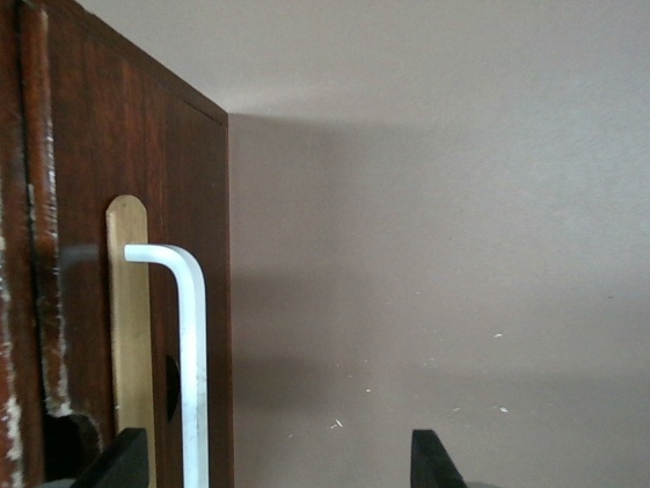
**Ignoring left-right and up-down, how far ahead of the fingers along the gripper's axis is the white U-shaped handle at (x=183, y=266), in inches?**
1.1 in.

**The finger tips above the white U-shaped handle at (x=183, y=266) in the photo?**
No.

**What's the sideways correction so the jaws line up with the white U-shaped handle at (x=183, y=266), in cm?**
Left 4.1 cm.

